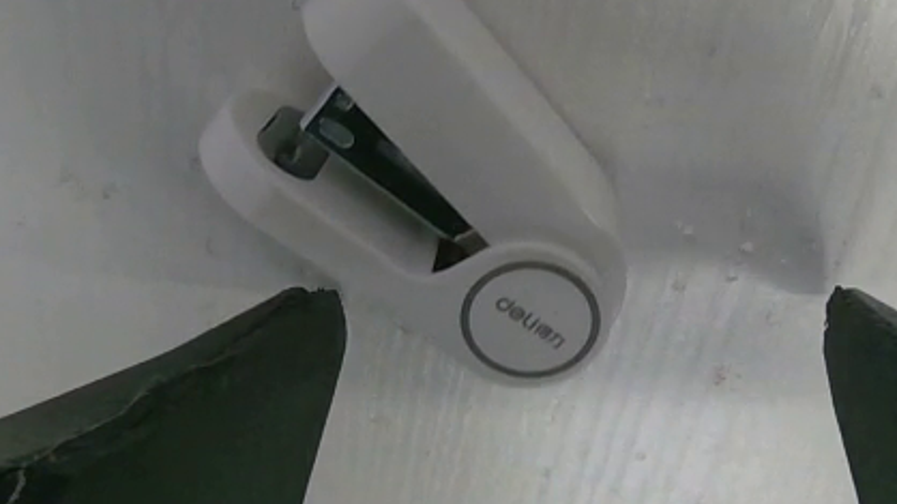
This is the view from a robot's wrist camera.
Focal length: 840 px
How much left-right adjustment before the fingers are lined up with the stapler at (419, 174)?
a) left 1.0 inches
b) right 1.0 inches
a

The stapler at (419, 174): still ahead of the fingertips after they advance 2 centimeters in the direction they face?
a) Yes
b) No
b

